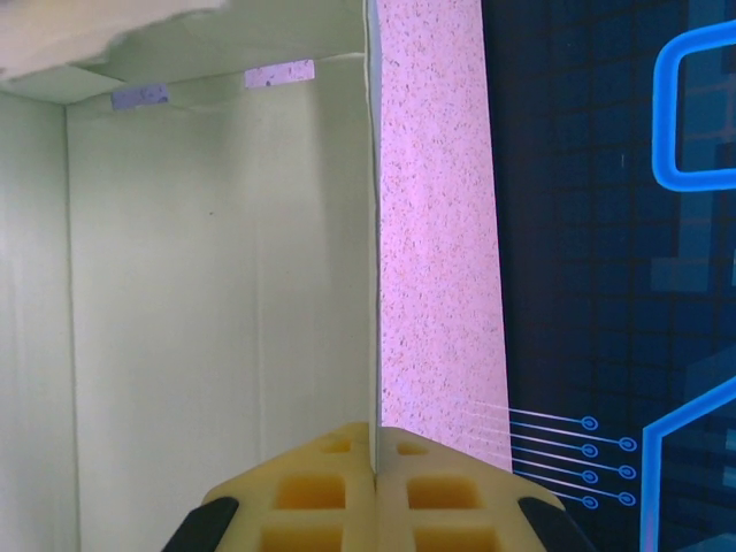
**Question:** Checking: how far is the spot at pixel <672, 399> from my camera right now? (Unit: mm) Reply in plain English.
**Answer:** Around 463 mm.

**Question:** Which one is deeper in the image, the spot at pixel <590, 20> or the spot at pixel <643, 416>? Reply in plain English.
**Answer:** That's the spot at pixel <643, 416>.

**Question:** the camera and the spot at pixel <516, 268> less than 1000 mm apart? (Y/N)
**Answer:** Y.

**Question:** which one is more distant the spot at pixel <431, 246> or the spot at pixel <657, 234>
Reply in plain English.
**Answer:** The spot at pixel <657, 234>, I'd say.

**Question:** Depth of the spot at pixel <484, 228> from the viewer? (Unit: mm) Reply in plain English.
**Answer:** Close to 453 mm.

